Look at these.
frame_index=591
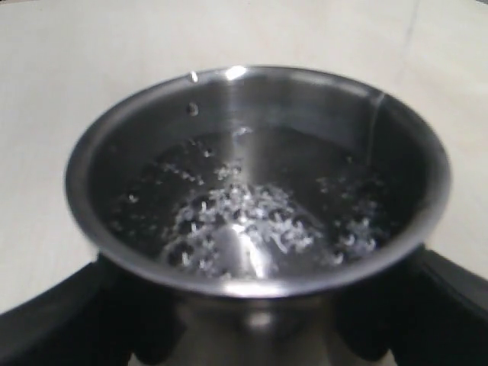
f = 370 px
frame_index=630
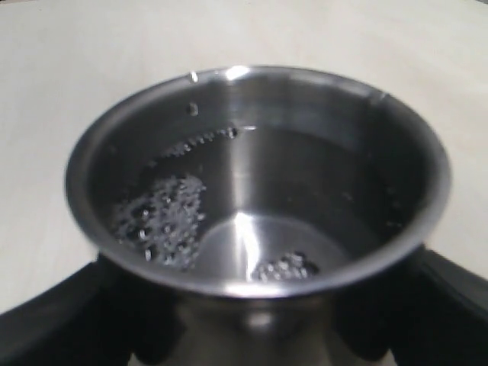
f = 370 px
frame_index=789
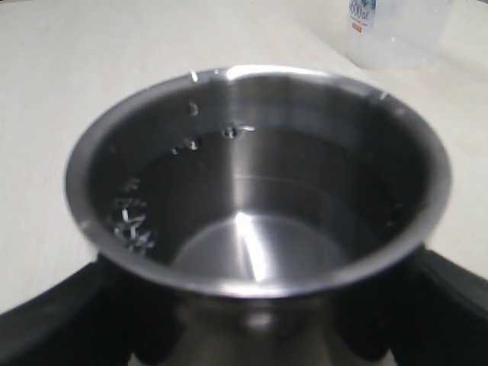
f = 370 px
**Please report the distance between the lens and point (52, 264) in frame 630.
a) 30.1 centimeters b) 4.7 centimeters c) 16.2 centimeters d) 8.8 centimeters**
c

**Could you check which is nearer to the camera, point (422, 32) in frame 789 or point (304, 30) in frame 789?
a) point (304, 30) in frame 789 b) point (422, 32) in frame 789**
b

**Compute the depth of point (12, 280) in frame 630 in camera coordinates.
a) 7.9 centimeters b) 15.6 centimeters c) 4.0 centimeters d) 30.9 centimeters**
b

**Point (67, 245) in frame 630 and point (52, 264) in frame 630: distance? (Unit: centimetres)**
1.0 centimeters.

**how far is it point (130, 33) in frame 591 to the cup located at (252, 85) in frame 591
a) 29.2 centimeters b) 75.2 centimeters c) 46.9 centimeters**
a

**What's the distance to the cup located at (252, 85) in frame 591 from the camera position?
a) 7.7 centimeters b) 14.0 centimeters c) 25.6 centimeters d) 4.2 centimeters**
b

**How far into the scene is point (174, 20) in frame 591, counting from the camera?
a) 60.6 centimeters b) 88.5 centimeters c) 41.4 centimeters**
c

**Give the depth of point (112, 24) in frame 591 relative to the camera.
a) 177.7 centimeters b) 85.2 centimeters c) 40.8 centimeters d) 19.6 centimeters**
c

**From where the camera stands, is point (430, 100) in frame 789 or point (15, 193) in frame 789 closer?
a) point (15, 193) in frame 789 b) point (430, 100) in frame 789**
a

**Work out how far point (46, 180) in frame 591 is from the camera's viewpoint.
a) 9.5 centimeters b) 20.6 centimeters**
b

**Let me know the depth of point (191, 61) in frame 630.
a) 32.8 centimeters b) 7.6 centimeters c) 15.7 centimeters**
a

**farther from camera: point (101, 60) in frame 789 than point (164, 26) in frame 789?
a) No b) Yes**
a

